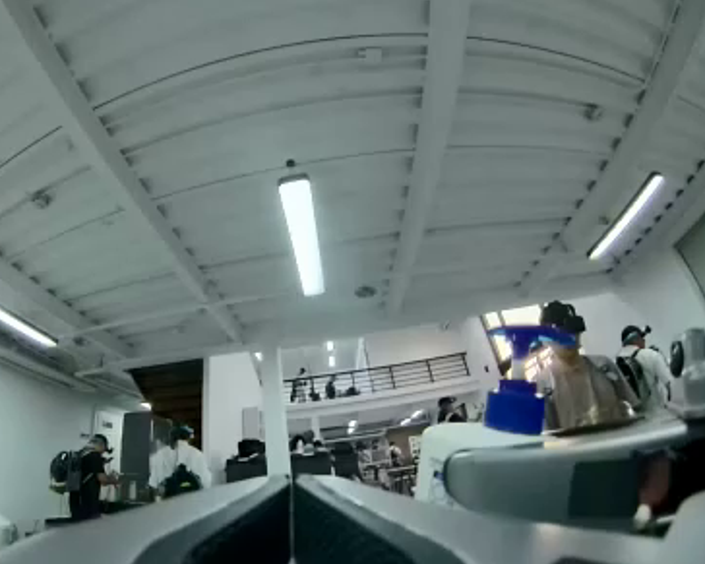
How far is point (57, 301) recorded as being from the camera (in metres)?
2.069

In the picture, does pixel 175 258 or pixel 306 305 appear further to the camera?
pixel 306 305

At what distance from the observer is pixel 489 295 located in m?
3.818

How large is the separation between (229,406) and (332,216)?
3.048 meters

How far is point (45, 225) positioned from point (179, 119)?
4.703ft

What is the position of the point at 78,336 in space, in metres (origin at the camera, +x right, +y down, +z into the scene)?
(-2.900, 0.487, 2.231)

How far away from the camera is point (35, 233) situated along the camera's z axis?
1.498 m

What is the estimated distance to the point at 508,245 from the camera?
3116mm

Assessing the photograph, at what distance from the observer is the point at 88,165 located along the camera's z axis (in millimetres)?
1354

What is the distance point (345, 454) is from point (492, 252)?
304.1cm

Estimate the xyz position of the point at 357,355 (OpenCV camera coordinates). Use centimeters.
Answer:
(11.3, 137.1, 536.9)

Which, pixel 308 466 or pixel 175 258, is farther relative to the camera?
pixel 308 466

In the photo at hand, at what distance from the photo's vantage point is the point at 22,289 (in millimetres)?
1659

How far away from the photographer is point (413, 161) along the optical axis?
2022 mm

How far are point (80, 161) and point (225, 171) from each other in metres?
0.953

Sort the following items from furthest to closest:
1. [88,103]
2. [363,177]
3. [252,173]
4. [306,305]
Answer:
[306,305] > [363,177] > [252,173] > [88,103]

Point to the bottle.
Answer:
[525, 404]

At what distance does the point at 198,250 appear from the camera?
2.217 m
